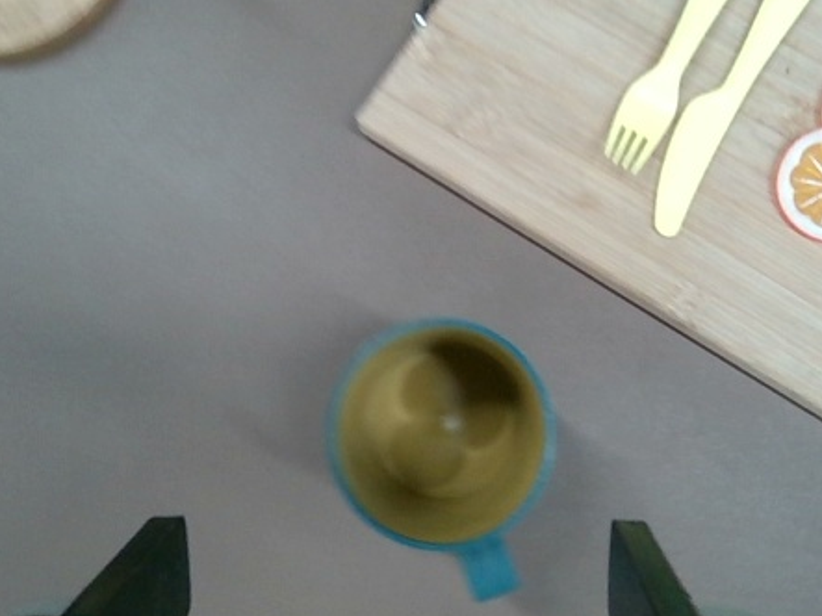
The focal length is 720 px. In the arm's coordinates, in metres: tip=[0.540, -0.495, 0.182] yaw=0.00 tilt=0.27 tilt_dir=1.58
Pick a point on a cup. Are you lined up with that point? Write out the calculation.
Cup: pixel (442, 435)
Where the gripper would land: (426, 488)
Offset right in the image ~ 0.008 m
Offset up in the image ~ 0.025 m
Image right, in the arm's axes = (cos(yaw), sin(yaw)) = (cos(0.00), sin(0.00)) = (1.000, 0.000)
Image up, in the arm's axes = (-sin(yaw), cos(yaw)) = (0.000, 1.000)
Move = offset right * image right + offset up * image up = 0.008 * (1.000, 0.000) + 0.025 * (0.000, 1.000) = (0.008, 0.025) m
Goal = tip + move = (0.540, -0.495) + (0.008, 0.025) = (0.548, -0.470) m
Distance to move = sqrt(0.008**2 + 0.025**2) = 0.026 m
Lined up (within 0.02 m)? 0.026 >= 0.02, so no
